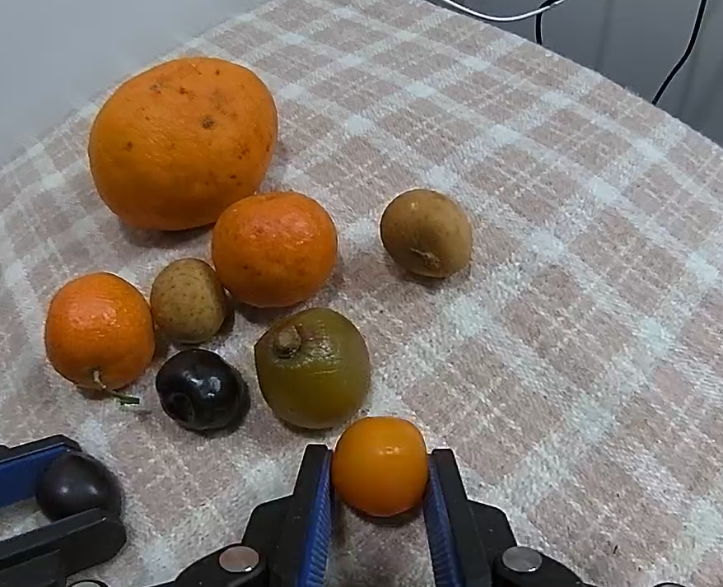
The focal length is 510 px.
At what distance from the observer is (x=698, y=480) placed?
0.376 feet

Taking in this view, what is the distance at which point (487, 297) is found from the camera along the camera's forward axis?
0.157 metres

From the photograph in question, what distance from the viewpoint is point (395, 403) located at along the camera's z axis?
0.142 meters

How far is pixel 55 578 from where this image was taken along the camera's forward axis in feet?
0.309

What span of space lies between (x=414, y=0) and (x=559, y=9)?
170mm

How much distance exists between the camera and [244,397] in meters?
0.149

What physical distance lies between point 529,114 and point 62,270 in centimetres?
21.0

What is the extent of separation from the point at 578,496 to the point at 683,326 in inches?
2.69

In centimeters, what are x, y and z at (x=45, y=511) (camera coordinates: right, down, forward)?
(-9.3, 6.1, 11.7)

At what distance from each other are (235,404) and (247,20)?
0.866 feet

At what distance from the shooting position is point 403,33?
10.16 inches

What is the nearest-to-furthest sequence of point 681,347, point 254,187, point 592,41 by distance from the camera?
point 681,347, point 254,187, point 592,41

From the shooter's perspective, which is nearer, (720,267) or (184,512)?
(184,512)

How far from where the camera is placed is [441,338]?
0.151 m

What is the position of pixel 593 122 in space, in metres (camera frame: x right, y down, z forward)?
(0.101, -0.077, 0.199)

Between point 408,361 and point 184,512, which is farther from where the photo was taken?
point 408,361

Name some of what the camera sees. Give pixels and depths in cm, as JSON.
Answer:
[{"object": "checked cloth", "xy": [656, 308], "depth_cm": 14.7}, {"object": "small orange fruit", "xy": [380, 476], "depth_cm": 10.8}]

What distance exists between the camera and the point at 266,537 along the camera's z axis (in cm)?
8.5
